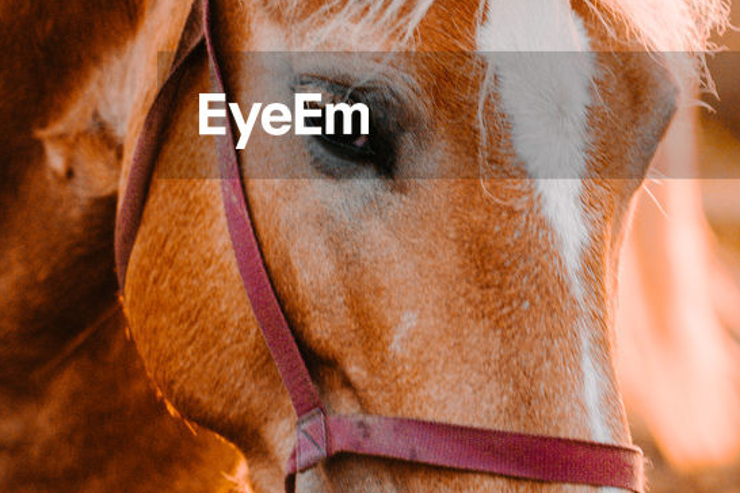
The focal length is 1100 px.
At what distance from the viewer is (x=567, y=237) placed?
120 cm

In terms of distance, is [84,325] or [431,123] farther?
[84,325]

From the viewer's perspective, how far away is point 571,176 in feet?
3.95

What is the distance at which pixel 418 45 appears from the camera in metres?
1.21

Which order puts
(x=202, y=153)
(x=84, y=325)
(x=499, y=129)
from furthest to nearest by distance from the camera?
(x=84, y=325)
(x=202, y=153)
(x=499, y=129)

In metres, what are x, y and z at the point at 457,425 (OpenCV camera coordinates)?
(0.09, 0.19, 1.18)

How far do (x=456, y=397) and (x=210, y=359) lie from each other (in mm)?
378

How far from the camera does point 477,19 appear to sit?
1.22m

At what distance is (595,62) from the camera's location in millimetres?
1245

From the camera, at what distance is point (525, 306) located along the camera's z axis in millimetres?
1178

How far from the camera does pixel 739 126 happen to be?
781 inches

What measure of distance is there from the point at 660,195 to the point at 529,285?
1.00 m

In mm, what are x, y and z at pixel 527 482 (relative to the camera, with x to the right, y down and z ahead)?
(165, 243, 1170)

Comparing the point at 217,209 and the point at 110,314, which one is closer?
the point at 217,209

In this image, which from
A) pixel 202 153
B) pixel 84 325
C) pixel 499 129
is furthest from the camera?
pixel 84 325

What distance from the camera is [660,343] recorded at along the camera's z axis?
2223 millimetres

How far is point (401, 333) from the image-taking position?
4.02 ft

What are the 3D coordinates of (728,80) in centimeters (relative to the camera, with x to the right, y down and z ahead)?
(626, -289, 1867)

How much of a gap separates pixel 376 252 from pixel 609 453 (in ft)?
1.08

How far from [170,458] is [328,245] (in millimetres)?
907

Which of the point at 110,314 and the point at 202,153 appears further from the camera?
the point at 110,314

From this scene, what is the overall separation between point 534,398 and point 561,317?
9 centimetres

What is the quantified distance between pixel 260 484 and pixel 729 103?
19.6 m
